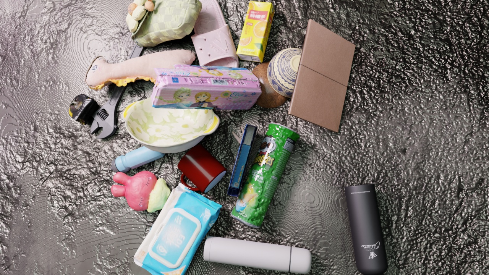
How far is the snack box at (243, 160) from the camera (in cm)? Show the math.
Endpoints: (251, 125), (231, 195)
Actual size ≈ 15.7 cm
Size in the image = sqrt((251 - 231)^2 + (195 - 125)^2) = 73 px
Focal length ≈ 350 px
Distance from the camera = focal length * actual size / size in the image = 350 * 15.7 / 73 = 75.3 cm
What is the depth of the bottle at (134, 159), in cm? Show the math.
Endpoints: (114, 171), (161, 152)
Actual size ≈ 11.8 cm
Size in the image = sqrt((161 - 114)^2 + (171 - 152)^2) = 51 px
Distance from the camera = focal length * actual size / size in the image = 350 * 11.8 / 51 = 81.0 cm
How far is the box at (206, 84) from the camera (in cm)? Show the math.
Endpoints: (153, 88), (261, 91)
Actual size ≈ 23.4 cm
Size in the image = sqrt((261 - 153)^2 + (91 - 88)^2) = 108 px
Distance from the camera = focal length * actual size / size in the image = 350 * 23.4 / 108 = 75.8 cm
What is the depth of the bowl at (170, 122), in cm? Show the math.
Endpoints: (123, 111), (215, 130)
Actual size ≈ 21.0 cm
Size in the image = sqrt((215 - 123)^2 + (130 - 111)^2) = 94 px
Distance from the camera = focal length * actual size / size in the image = 350 * 21.0 / 94 = 78.2 cm
